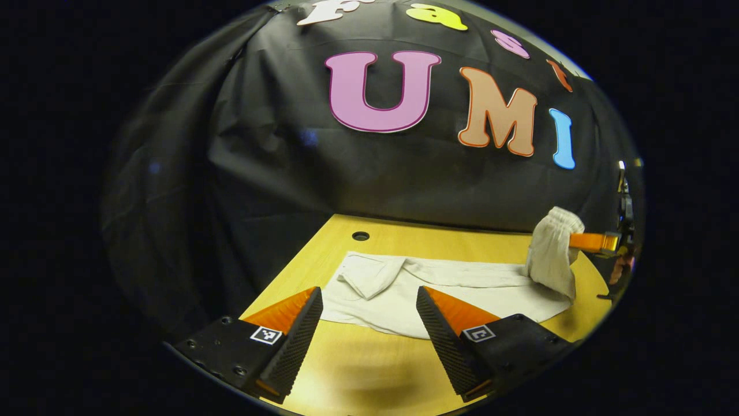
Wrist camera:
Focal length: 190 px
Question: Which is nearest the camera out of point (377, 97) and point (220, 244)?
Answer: That would be point (377, 97).

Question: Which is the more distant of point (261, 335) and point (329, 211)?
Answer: Point (329, 211), by depth.

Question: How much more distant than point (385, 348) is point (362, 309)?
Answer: Point (362, 309) is 0.075 m farther back.

